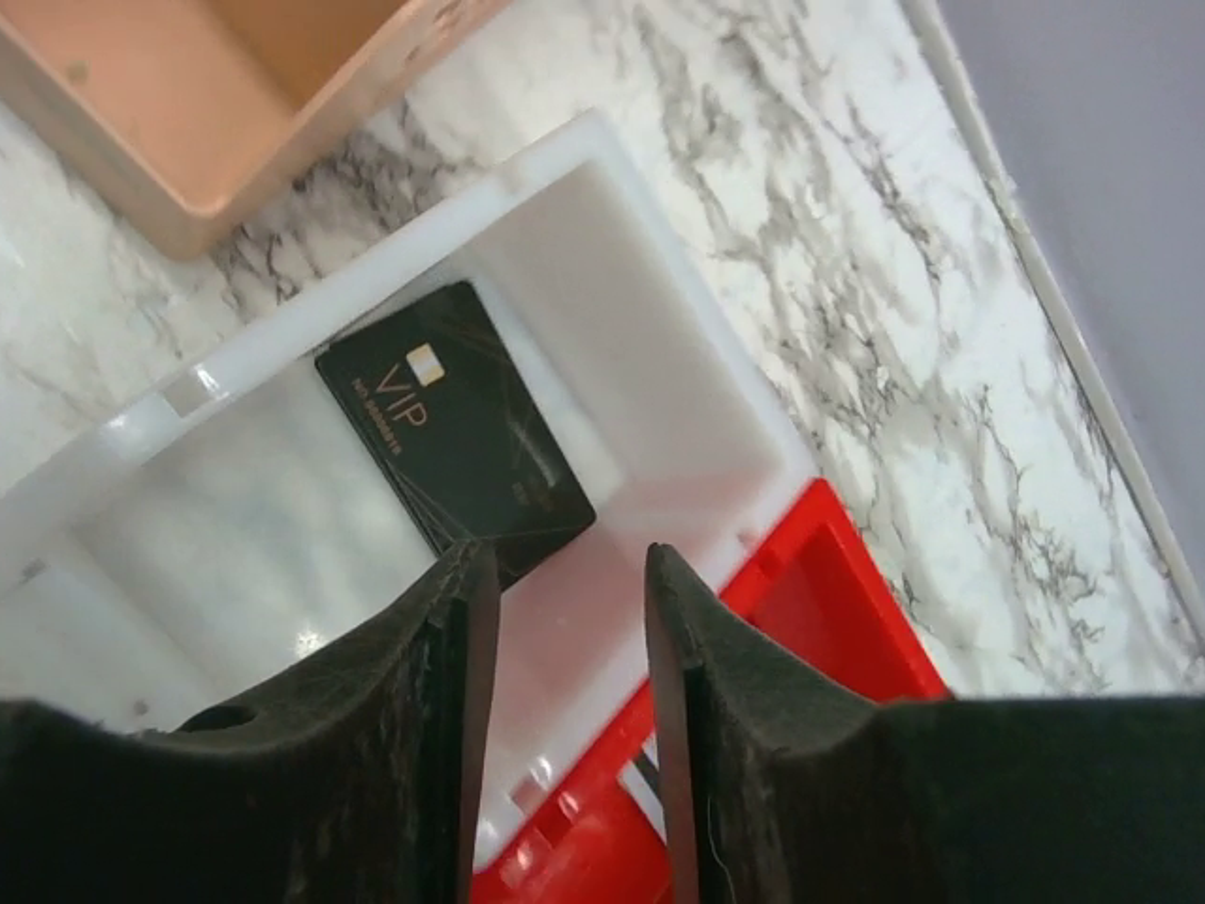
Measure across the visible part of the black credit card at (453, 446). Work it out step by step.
True span ≈ 5.5 cm
Edge pixels: (389, 481), (535, 403)
Span in pixels = √((535 - 389)² + (481 - 403)²) = 166 px
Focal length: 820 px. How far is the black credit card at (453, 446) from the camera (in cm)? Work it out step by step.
Distance from the camera = focal length · true span / span in pixels = 820 · 5.5 / 166 = 27.2 cm
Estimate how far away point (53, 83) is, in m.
0.179
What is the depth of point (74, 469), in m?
0.149
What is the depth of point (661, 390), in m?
0.250
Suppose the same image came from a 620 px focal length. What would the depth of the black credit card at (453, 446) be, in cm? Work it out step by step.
Distance from the camera = focal length · true span / span in pixels = 620 · 5.5 / 166 = 20.5 cm
